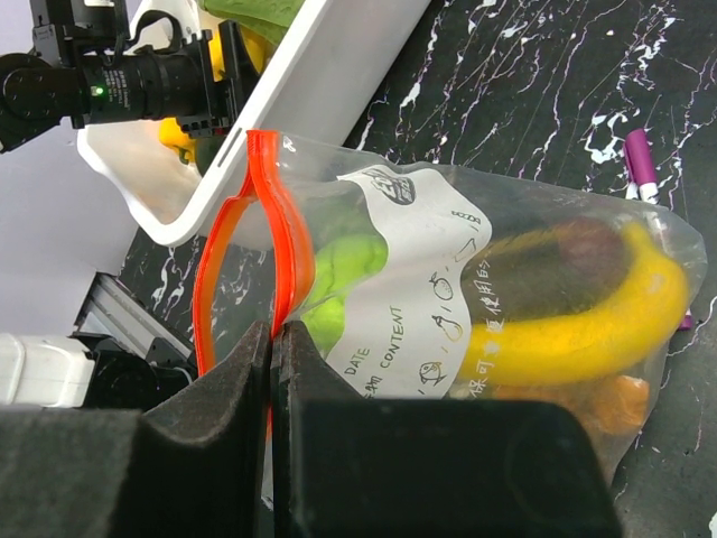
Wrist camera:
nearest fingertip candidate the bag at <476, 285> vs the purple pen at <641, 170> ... the bag
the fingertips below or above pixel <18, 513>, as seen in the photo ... above
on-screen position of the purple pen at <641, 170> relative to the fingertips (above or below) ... above
